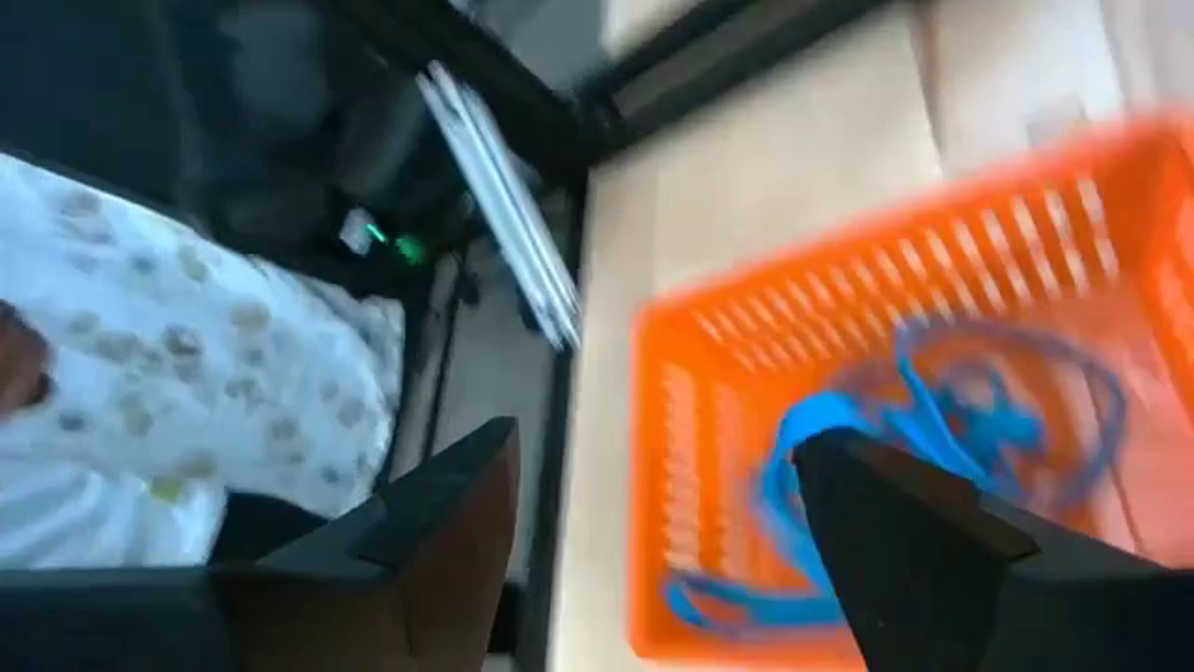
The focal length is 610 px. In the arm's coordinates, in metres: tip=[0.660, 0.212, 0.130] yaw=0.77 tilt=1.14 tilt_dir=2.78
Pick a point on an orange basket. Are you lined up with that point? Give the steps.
Orange basket: at (1051, 243)
Where the gripper would land, going straight down: (913, 566)
Offset right in the picture ≈ 0.068 m
Offset up in the picture ≈ 0.065 m
Picture right, in the arm's axes = (cos(yaw), sin(yaw)) = (cos(0.77), sin(0.77)) = (0.718, 0.696)
Picture up, in the arm's axes = (-sin(yaw), cos(yaw)) = (-0.696, 0.718)
Move = offset right · picture right + offset up · picture up = 0.068 · (0.718, 0.696) + 0.065 · (-0.696, 0.718) = (0.004, 0.094) m
New position = tip + move = (0.660, 0.212) + (0.004, 0.094) = (0.664, 0.306) m
Length of the move = √(0.004² + 0.094²) = 0.094 m
Lined up (within 0.02 m)? 0.094 ≥ 0.02, so no
